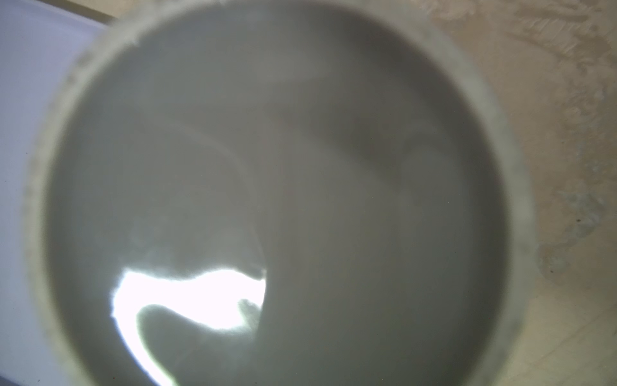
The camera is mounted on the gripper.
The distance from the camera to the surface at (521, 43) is 131 mm.
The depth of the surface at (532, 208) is 140 mm.
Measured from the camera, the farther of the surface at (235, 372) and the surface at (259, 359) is the surface at (235, 372).
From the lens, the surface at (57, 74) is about 146 mm away.
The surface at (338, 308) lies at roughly 151 mm from the camera.
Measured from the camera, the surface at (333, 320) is 152 mm away.
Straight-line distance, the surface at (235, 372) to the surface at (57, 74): 226 mm.
